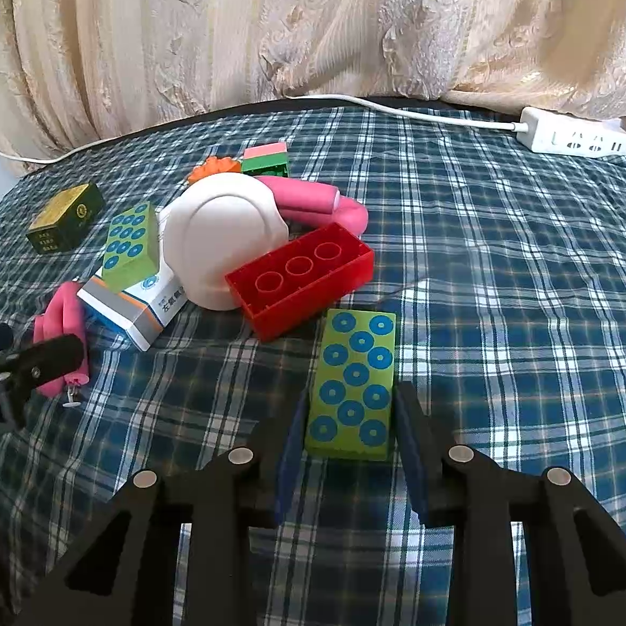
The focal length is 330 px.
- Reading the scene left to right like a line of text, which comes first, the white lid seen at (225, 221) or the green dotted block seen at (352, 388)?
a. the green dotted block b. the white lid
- b
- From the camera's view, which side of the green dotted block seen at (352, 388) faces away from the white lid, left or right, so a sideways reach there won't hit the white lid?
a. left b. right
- b
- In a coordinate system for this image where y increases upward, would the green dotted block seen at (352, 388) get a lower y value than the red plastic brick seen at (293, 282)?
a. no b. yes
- b
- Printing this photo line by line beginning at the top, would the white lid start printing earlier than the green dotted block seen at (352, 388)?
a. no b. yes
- b
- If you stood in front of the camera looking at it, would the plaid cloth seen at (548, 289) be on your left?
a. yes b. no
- a
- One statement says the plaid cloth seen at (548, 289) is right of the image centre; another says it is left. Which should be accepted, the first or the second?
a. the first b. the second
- a
